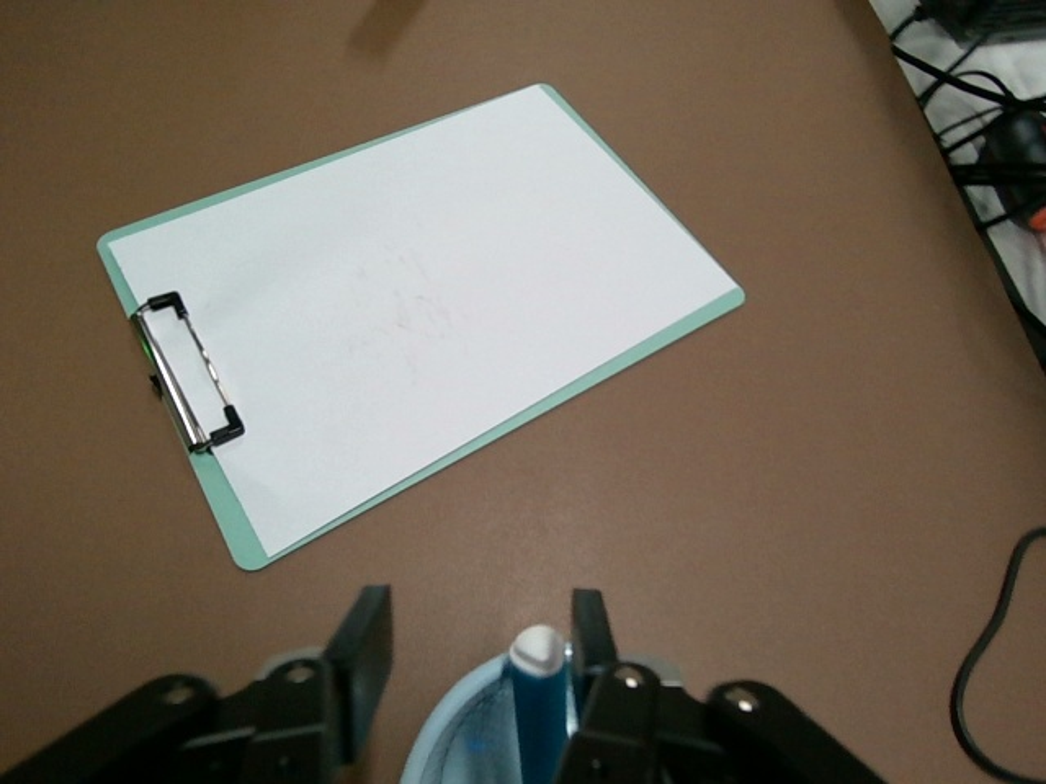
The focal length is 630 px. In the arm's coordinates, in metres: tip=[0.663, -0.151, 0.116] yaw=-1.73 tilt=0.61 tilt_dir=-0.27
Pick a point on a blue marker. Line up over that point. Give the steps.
Blue marker: at (540, 652)
Where the gripper would land: (480, 664)
Error right in the picture ≈ 0.014 m
Error up in the picture ≈ -0.007 m
Picture right, in the arm's axes = (cos(yaw), sin(yaw)) = (cos(-1.73), sin(-1.73)) = (-0.159, -0.987)
Picture up, in the arm's axes = (-sin(yaw), cos(yaw)) = (0.987, -0.159)
Move = error right · picture right + error up · picture up = 0.014 · (-0.159, -0.987) + (-0.007) · (0.987, -0.159) = (-0.009, -0.013) m
Goal = tip + move = (0.663, -0.151) + (-0.009, -0.013) = (0.654, -0.164) m
Distance to move = √((-0.009)² + (-0.013)²) = 0.016 m
Lined up before moving (within 0.02 m)? 0.016 < 0.02, so yes
